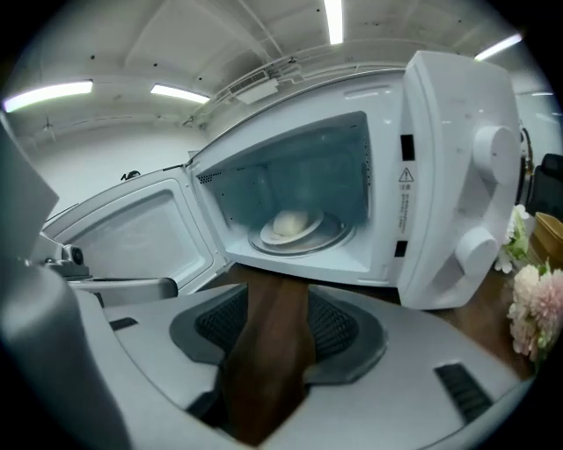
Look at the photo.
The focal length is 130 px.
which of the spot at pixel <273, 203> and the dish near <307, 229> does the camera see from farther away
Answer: The spot at pixel <273, 203>.
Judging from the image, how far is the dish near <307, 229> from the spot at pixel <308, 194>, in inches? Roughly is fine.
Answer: Approx. 8 inches.
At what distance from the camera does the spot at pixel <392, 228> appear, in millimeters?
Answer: Approx. 115 millimeters.
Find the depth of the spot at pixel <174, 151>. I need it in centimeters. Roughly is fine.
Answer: Approx. 268 centimeters.
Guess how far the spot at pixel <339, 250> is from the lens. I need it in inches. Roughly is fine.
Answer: Approx. 8 inches.
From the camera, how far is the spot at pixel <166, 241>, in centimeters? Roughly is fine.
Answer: Approx. 21 centimeters.
